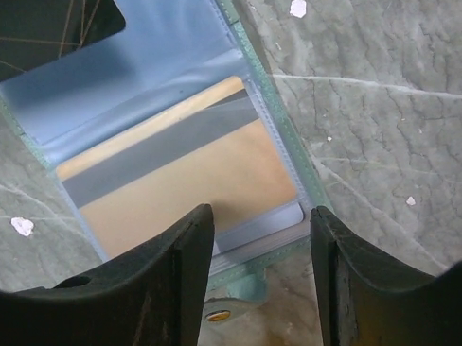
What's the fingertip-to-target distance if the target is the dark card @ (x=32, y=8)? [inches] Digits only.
3.9
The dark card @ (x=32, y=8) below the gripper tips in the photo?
no
